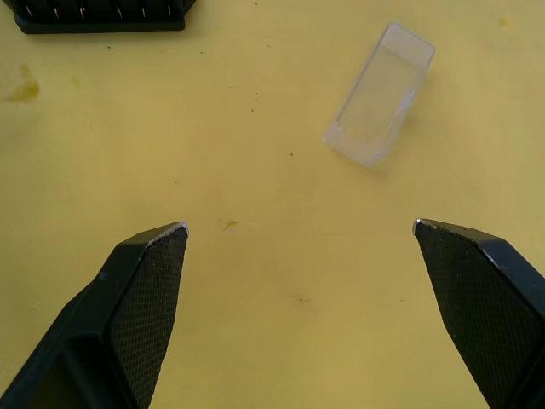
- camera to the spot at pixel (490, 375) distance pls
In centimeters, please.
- 6.9 centimetres
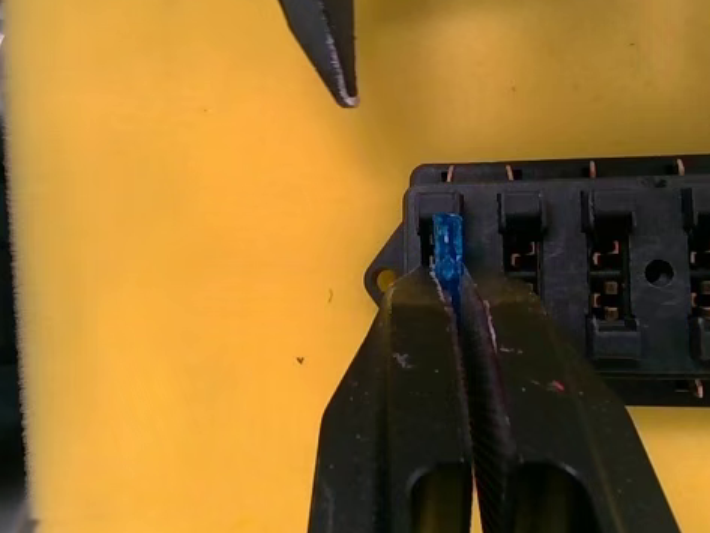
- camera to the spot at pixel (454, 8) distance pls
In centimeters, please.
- 14.0 centimetres
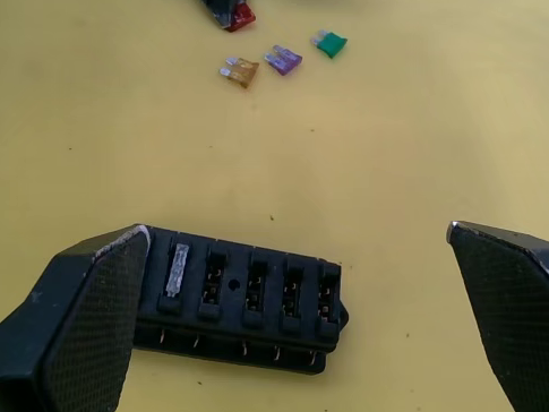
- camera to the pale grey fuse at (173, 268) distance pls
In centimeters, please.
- 16.9 centimetres
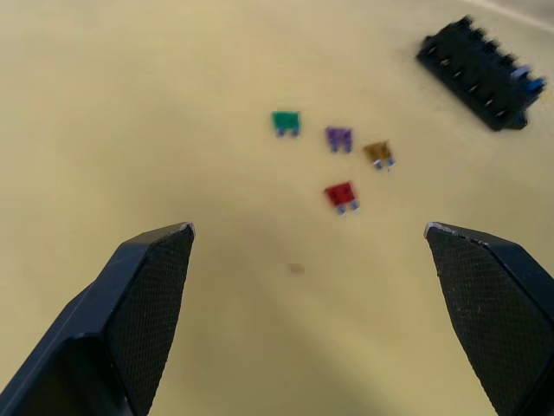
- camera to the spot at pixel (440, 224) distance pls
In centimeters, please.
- 9.6 centimetres
